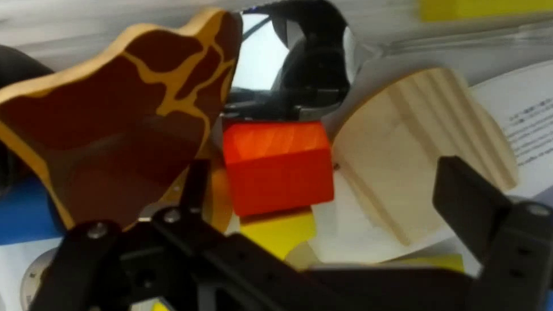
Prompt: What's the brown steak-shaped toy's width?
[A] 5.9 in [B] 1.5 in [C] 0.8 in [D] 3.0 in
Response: [D]

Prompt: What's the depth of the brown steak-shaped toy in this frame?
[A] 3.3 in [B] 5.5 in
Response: [B]

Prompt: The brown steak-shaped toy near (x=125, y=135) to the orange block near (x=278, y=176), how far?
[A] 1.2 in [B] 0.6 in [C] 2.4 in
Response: [C]

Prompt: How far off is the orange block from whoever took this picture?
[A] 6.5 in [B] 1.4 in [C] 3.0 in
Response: [A]

